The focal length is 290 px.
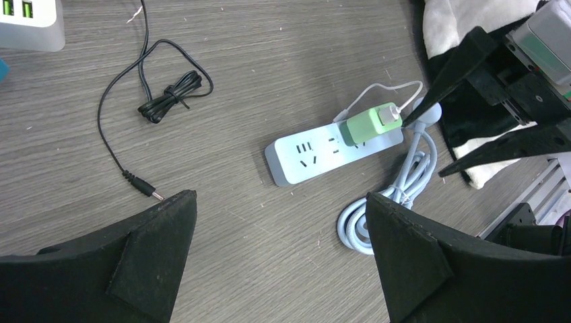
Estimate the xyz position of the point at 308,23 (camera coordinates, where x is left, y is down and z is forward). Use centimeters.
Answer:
(-2.8, -16.9, 34.8)

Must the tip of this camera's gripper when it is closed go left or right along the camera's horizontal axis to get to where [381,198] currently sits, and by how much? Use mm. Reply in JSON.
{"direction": "right", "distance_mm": 46}

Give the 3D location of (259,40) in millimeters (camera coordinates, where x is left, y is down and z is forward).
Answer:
(27, -131, 308)

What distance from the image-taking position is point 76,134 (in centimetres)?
21.2

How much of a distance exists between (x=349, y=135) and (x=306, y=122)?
0.167 feet

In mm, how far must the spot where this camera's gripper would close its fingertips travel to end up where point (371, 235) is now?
48

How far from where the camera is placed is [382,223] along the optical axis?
0.410ft

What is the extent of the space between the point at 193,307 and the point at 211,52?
225 mm

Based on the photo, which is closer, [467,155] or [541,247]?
[467,155]

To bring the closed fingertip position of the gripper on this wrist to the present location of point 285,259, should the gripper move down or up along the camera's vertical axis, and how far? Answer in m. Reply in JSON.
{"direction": "down", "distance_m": 0.072}

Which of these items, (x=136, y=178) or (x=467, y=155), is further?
(x=467, y=155)

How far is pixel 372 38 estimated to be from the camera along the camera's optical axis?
40.1 centimetres

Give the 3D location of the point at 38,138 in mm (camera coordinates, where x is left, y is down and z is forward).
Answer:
(172, -17, 201)

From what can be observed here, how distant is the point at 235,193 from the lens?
26.1 centimetres

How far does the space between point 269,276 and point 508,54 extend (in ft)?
0.904

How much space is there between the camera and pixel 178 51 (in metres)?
0.263

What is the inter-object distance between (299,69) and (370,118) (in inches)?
4.29

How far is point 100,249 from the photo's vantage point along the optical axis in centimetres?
7.5

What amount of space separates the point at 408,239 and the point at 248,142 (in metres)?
0.200

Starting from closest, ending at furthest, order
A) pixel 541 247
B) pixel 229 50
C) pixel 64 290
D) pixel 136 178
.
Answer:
pixel 64 290, pixel 136 178, pixel 229 50, pixel 541 247

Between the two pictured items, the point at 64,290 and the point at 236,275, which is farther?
the point at 236,275

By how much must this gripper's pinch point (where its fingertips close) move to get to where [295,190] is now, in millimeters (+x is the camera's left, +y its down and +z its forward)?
(-13, 9, 143)

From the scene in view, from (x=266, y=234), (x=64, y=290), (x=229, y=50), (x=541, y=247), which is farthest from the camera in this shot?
(x=541, y=247)

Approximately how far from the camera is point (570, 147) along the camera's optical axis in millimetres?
198

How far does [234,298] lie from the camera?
0.242m

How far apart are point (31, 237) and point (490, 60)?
0.375 metres

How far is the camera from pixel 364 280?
0.309 meters
